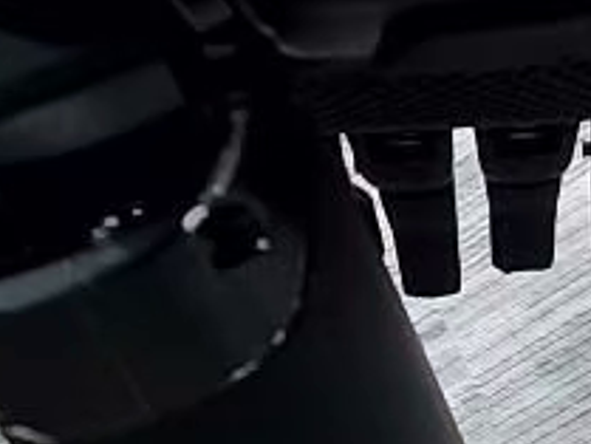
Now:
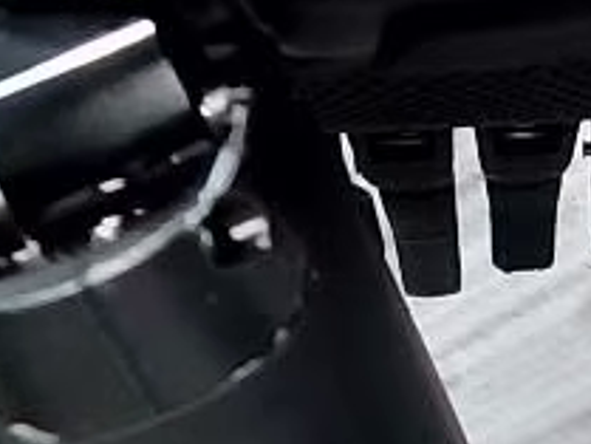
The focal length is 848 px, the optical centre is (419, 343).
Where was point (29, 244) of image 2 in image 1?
on the gripper
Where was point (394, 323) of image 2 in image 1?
on the gripper
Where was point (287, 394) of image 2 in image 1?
on the gripper
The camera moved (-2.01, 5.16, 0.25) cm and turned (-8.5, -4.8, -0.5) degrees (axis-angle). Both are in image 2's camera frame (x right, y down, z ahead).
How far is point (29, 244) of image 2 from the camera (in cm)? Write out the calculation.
Same point in image 1: it moves with the camera, so can't triangulate
Depth by eye ≈ 5.6 cm
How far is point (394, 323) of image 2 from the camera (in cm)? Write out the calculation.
Same point in image 1: it moves with the camera, so can't triangulate
Depth by eye ≈ 7.0 cm
